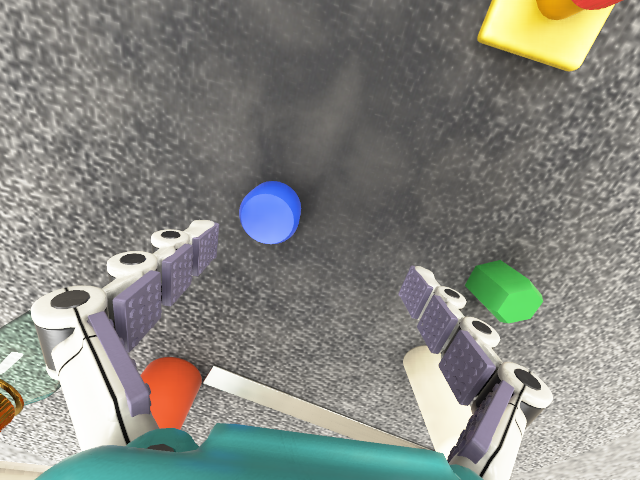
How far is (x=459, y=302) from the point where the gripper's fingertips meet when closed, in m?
0.080

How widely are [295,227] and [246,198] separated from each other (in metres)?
0.036

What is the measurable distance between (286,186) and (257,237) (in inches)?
1.64

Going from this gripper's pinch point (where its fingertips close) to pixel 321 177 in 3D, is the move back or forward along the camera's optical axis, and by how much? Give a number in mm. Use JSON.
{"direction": "forward", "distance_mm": 25}

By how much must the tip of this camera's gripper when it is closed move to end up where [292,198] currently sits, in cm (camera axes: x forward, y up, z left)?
(1.1, 4.0, 1.5)

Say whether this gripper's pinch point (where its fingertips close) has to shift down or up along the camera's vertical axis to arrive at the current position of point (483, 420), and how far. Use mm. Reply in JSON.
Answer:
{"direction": "down", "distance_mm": 36}

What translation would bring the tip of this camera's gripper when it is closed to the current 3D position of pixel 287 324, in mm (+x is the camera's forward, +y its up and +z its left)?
(79, -67, 27)

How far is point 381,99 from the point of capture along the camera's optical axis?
6.12 inches

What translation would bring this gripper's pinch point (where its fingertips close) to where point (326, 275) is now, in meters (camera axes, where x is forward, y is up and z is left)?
(0.058, -0.018, -0.009)

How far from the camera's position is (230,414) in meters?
0.280

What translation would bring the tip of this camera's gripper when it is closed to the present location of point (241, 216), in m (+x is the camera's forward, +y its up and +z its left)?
(0.007, 0.028, 0.047)

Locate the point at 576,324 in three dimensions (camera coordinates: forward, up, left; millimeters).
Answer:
(231, -80, -244)

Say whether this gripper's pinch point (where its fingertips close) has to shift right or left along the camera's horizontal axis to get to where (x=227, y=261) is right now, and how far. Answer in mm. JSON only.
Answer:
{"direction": "left", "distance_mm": 73}

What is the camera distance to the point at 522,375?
0.272 feet

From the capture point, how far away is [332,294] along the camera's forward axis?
0.215 m

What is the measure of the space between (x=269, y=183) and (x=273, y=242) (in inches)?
1.60

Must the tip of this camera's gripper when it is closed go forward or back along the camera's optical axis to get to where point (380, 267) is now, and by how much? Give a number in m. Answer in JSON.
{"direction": "forward", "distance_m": 0.055}

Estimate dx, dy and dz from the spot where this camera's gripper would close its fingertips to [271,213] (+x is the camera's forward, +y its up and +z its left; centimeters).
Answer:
(0.7, 3.0, 2.8)

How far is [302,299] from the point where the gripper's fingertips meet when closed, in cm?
8.0

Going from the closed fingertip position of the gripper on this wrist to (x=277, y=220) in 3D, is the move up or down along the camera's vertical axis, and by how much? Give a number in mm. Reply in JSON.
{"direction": "up", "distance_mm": 25}
